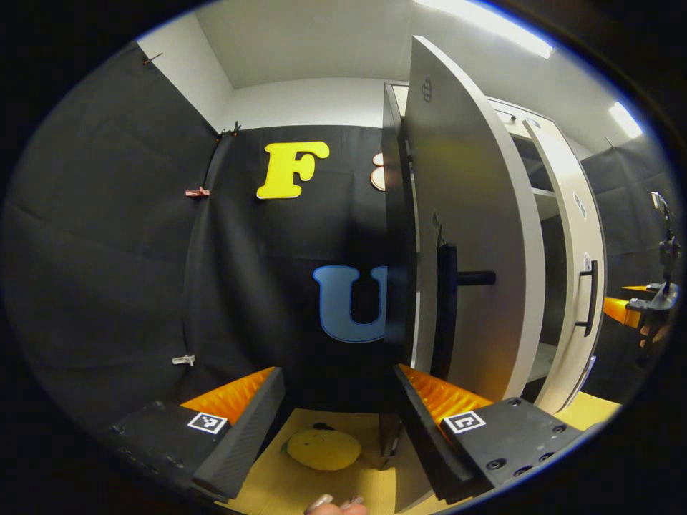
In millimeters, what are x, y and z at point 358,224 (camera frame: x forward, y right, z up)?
(853, 58, 139)

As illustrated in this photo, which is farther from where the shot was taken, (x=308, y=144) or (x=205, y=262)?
(x=308, y=144)

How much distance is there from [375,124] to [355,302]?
93.7cm

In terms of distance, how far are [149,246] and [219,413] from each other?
0.702 m

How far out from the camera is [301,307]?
0.802 metres

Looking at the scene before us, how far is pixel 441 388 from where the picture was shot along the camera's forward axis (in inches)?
3.92

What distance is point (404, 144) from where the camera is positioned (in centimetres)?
37.3

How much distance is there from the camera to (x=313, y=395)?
30.05 inches

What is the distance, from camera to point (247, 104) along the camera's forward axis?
939mm

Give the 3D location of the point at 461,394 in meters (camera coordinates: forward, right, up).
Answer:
(0.088, 0.063, -0.081)

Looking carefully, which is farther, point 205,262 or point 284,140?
point 284,140

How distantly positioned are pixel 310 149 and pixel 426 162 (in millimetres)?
762

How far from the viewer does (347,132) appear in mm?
918

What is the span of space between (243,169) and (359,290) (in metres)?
0.730

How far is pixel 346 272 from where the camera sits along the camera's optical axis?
82.9 centimetres

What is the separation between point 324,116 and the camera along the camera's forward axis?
935 millimetres

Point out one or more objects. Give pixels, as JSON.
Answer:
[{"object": "wooden table", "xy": [280, 490]}, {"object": "yellow round coaster", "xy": [323, 448]}]
